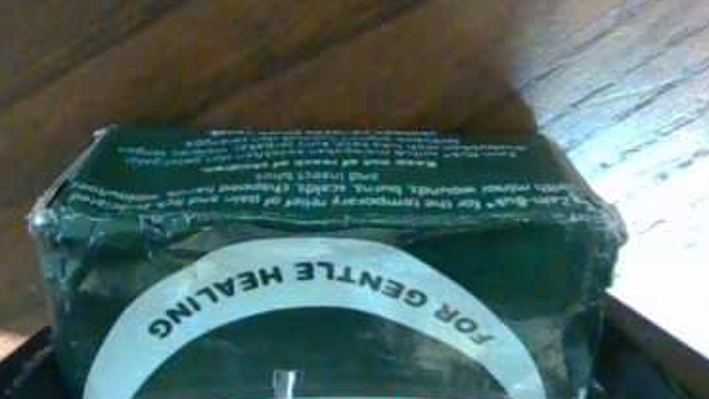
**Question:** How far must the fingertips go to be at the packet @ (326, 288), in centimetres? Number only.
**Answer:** 3.3

